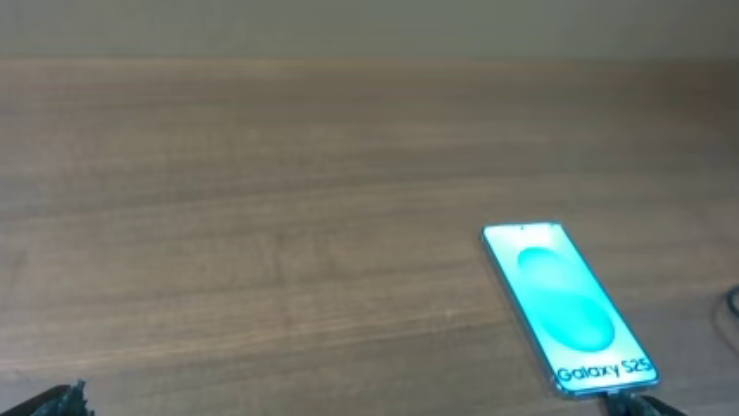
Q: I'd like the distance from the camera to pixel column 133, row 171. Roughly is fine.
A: 0.45 m
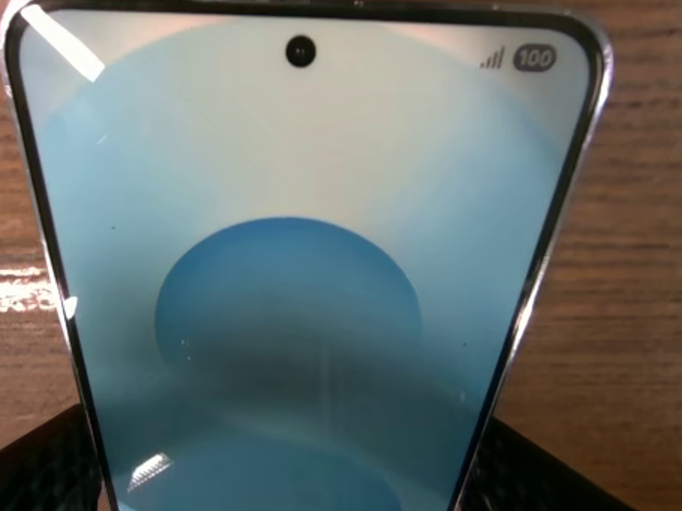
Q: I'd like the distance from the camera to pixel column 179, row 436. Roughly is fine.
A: 0.08 m
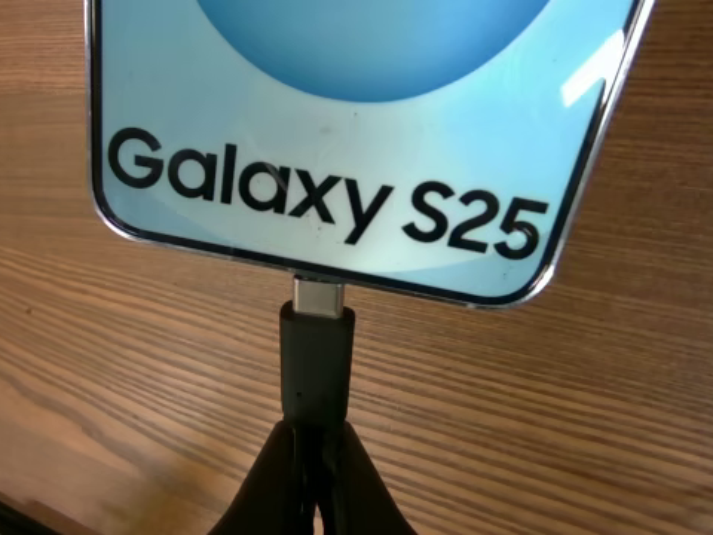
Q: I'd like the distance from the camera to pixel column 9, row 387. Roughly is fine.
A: 0.37 m
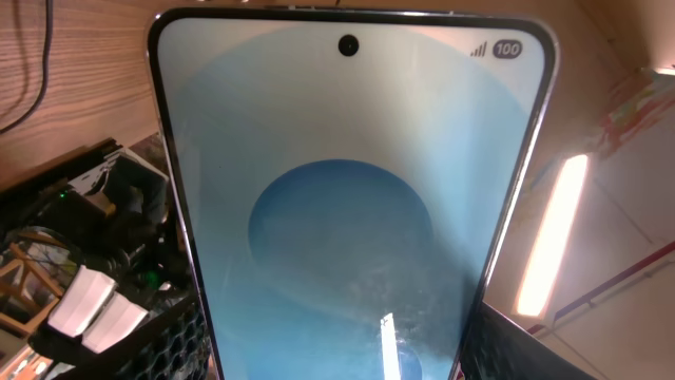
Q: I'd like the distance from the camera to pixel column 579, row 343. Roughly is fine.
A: 2.49 m
